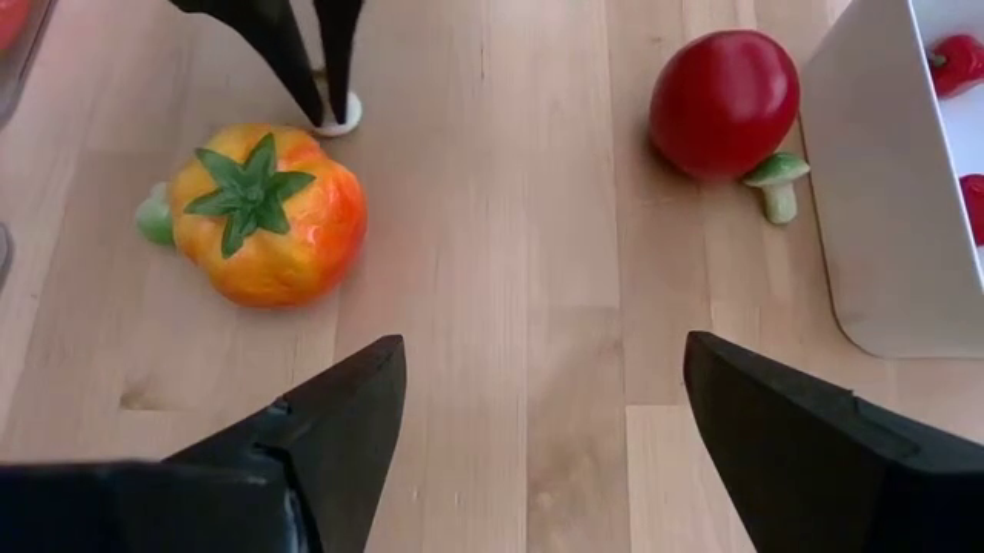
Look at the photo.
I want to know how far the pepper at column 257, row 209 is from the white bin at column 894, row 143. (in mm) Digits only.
272

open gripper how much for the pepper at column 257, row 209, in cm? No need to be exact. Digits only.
7

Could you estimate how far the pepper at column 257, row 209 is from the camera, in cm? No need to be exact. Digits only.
19

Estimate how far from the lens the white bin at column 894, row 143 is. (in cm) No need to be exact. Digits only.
22

